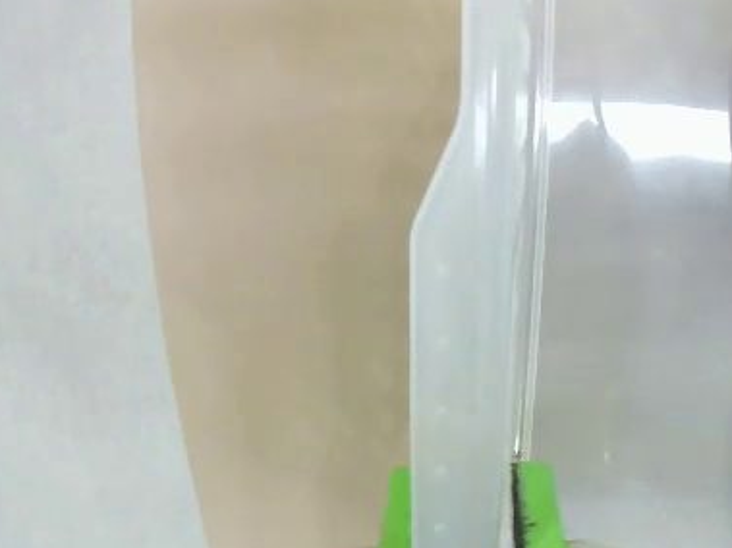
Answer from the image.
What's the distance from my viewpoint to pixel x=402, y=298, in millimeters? 172mm
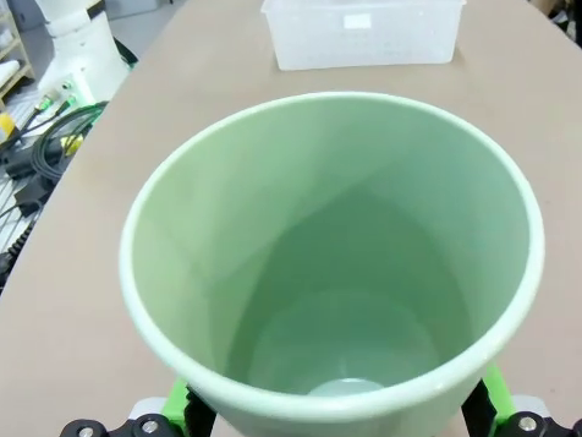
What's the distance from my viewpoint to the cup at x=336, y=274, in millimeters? 160mm
